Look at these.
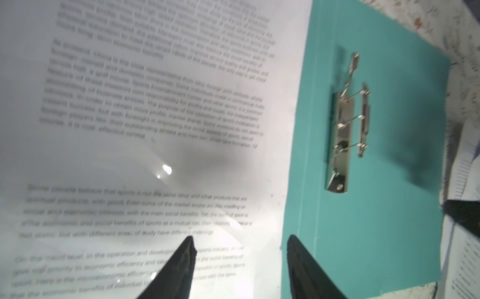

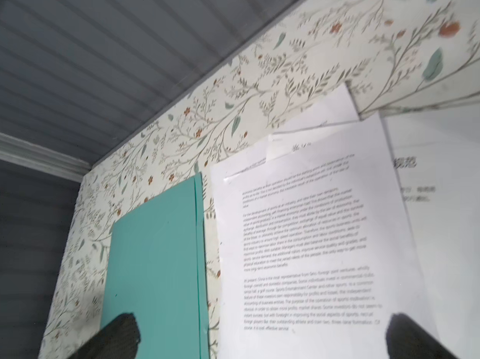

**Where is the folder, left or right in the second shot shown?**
Left.

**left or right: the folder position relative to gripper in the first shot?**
Right.

